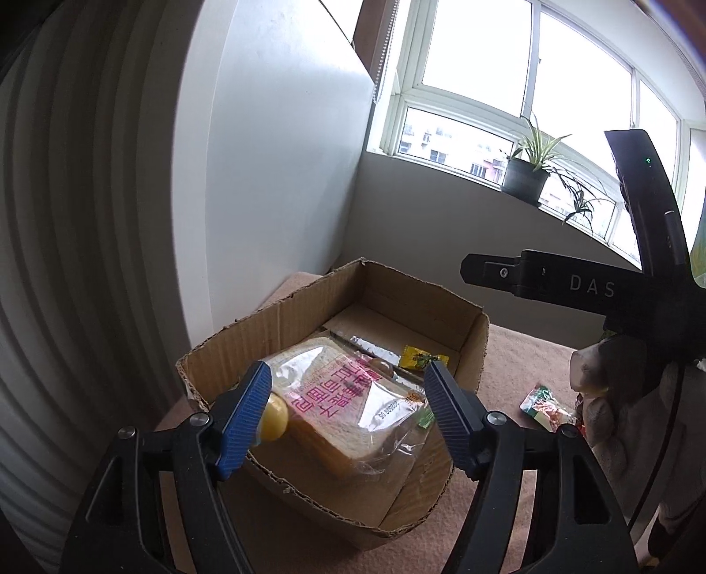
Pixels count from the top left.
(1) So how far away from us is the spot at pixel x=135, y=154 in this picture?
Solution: 0.117 m
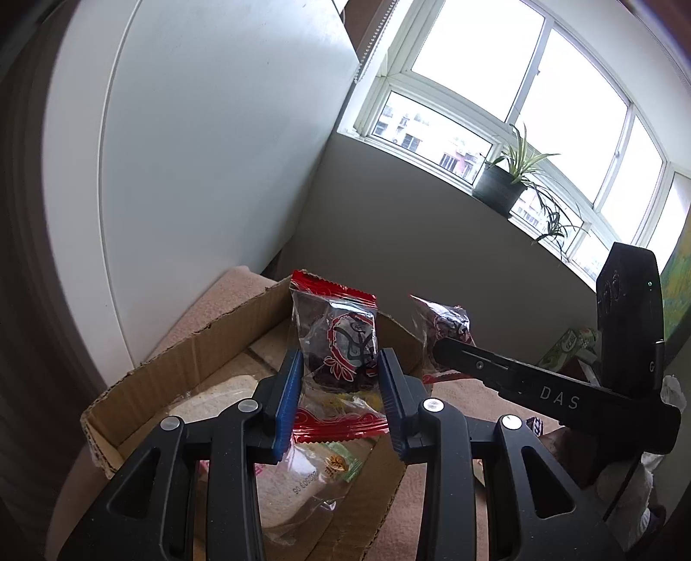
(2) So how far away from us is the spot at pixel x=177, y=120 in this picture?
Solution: 0.126 m
